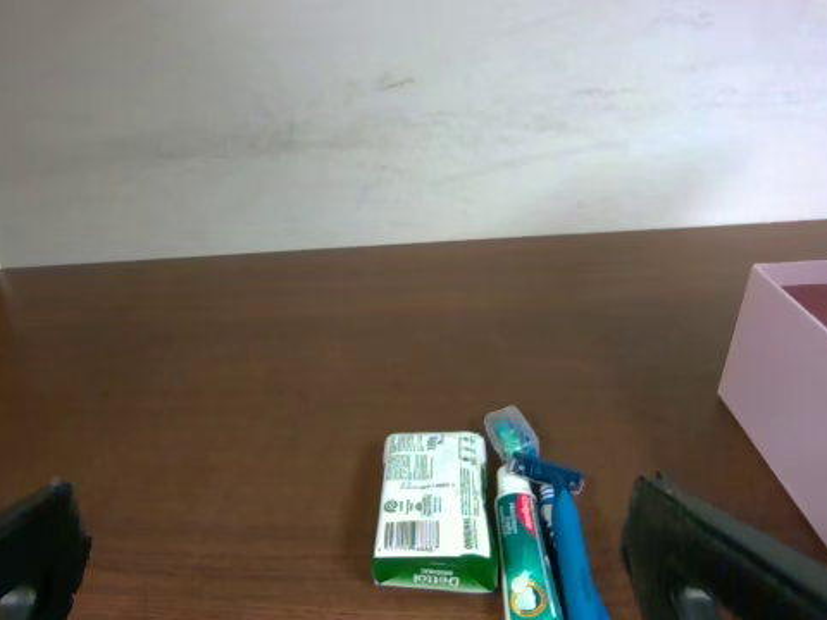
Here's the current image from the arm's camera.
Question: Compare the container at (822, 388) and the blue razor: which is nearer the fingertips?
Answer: The blue razor.

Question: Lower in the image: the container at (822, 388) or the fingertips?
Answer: The fingertips.

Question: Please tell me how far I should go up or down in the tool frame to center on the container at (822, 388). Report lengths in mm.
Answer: Down: 73 millimetres.

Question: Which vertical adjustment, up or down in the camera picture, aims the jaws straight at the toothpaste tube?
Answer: Down.

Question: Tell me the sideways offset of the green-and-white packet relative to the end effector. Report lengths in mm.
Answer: Right: 37 millimetres.

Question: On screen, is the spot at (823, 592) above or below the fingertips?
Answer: Below.

